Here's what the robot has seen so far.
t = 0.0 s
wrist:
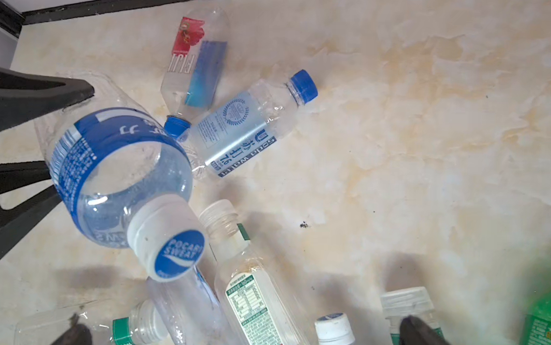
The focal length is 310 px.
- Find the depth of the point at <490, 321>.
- About 298mm.
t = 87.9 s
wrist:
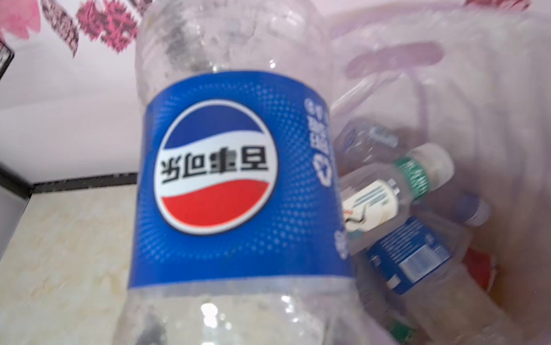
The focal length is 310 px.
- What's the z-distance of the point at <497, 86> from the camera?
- Around 293mm.
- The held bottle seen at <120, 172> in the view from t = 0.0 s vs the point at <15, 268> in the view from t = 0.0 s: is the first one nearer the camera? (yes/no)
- Yes.
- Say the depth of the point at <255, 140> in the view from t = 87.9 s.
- That's 63mm.
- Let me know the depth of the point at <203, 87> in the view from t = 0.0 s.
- Its depth is about 370mm.
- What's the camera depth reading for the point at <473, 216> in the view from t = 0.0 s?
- Roughly 317mm from the viewpoint.
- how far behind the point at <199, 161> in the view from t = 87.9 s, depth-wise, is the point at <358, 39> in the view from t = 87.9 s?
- 231mm behind.
